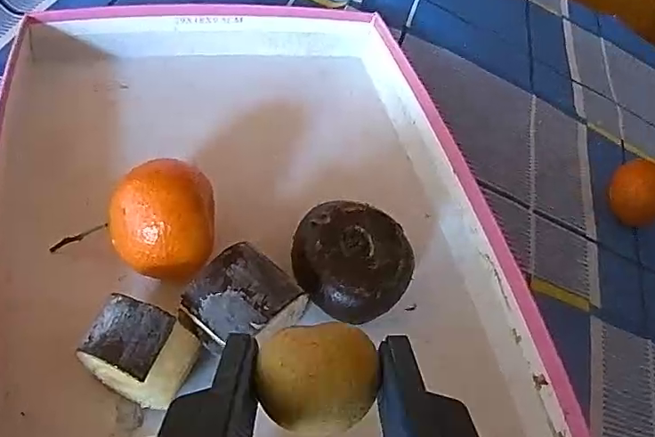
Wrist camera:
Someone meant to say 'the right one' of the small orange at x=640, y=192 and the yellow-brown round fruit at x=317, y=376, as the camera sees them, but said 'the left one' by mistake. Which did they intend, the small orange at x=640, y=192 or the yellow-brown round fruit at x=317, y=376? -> the small orange
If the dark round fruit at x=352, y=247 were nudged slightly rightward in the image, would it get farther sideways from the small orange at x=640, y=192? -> no
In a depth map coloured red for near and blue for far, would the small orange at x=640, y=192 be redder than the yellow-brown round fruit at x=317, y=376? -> no
